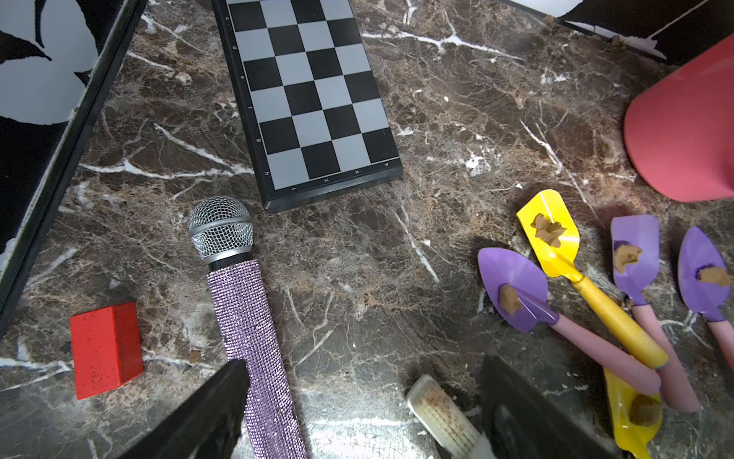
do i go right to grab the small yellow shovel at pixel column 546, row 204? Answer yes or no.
Yes.
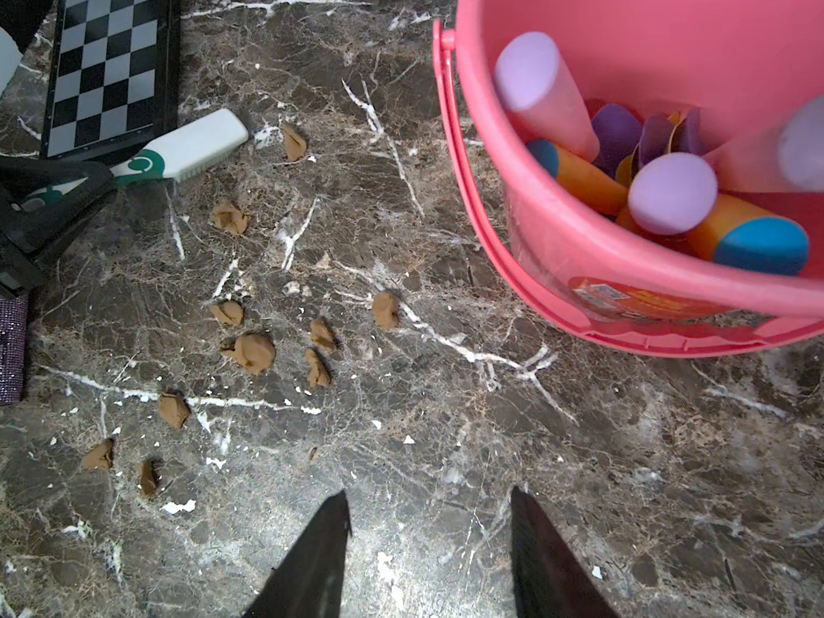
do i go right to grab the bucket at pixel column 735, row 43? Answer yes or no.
Yes.
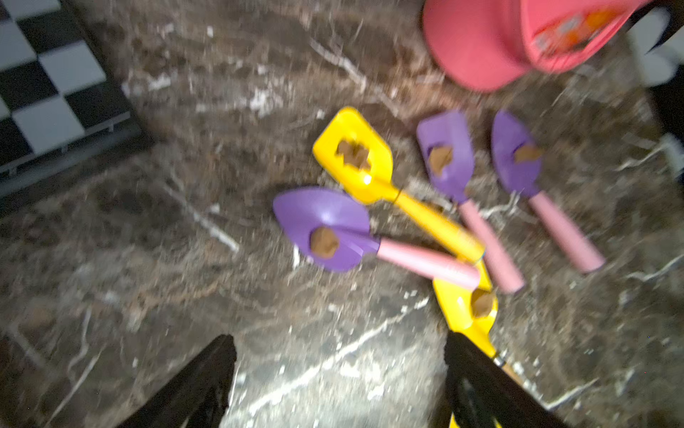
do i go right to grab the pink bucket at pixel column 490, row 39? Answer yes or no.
Yes.
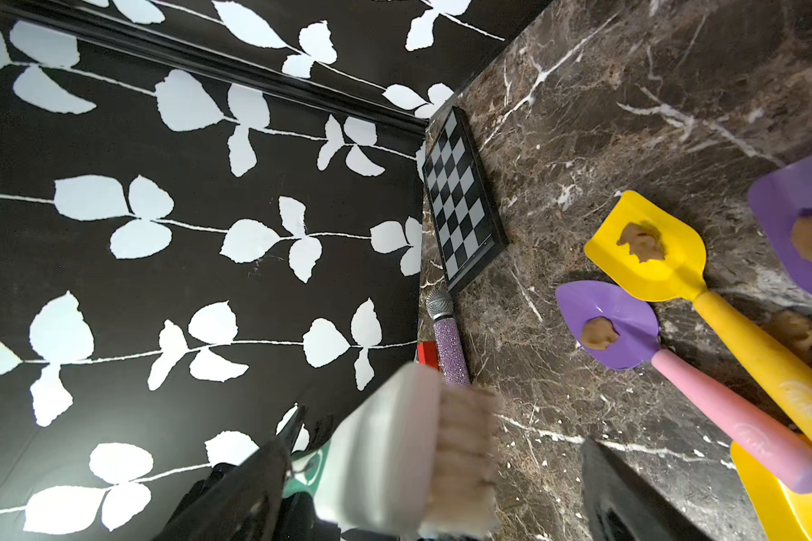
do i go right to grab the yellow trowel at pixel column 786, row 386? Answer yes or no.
Yes.
